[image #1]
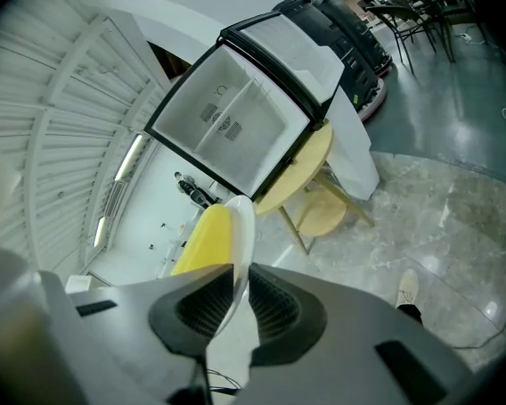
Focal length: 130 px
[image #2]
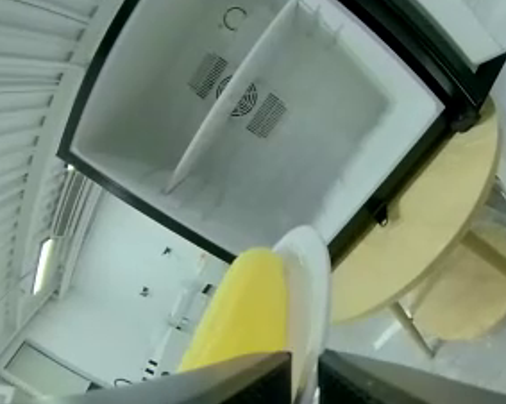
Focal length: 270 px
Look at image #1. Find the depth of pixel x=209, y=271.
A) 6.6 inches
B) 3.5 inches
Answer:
B
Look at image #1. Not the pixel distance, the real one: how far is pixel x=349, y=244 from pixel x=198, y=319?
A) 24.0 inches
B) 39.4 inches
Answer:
B
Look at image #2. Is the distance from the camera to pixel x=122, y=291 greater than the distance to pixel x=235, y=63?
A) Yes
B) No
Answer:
A
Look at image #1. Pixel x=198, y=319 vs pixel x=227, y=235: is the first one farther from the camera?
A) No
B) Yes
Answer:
A
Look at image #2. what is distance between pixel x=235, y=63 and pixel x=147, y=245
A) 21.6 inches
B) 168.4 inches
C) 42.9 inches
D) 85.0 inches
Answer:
B
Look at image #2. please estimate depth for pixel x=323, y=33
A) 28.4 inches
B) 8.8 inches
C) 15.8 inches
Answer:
C
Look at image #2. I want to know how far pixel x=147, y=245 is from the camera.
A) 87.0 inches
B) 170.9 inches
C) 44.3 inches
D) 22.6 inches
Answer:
B
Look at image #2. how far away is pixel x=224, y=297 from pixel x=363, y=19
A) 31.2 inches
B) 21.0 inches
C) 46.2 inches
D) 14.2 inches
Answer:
D
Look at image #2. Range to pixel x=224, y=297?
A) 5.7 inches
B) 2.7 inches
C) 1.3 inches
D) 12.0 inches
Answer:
A
